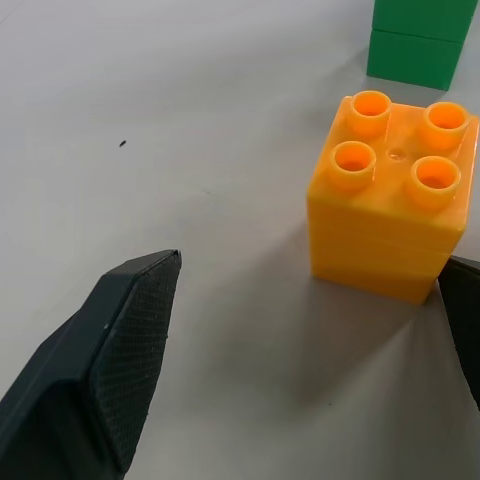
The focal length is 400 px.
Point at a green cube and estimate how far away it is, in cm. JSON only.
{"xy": [417, 60], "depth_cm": 13.8}
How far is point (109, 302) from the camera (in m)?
0.067
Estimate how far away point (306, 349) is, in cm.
9.8
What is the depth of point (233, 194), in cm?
12.7
